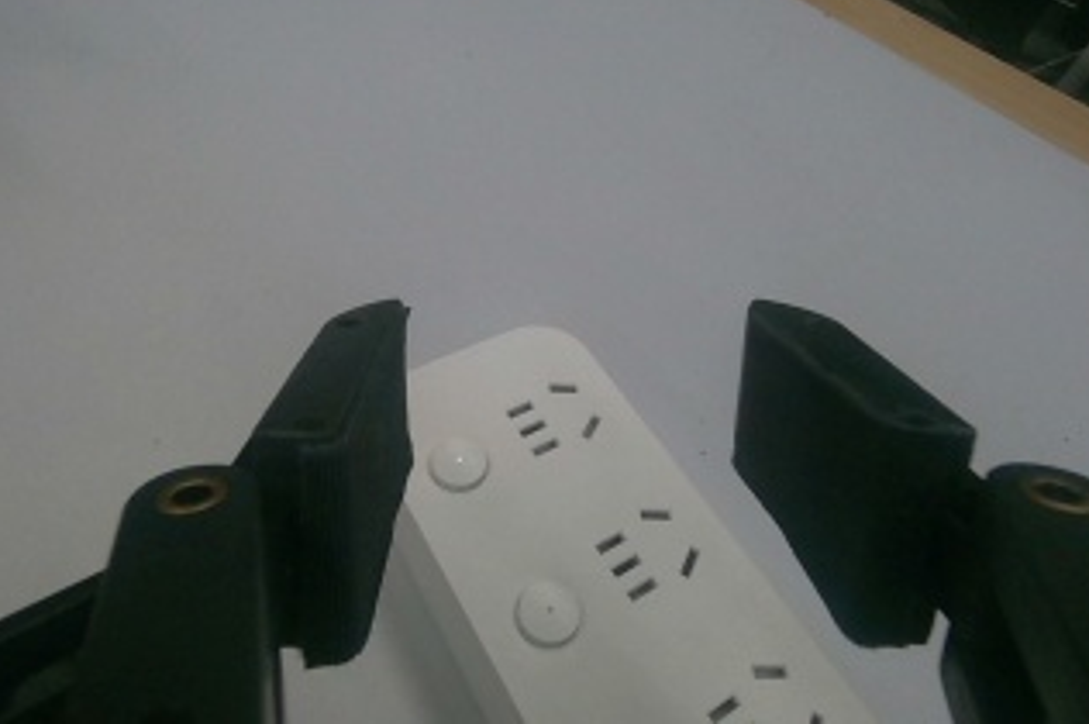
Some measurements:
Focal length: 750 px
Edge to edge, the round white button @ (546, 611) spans 1.4 centimetres.
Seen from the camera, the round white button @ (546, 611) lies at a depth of 16.7 centimetres.
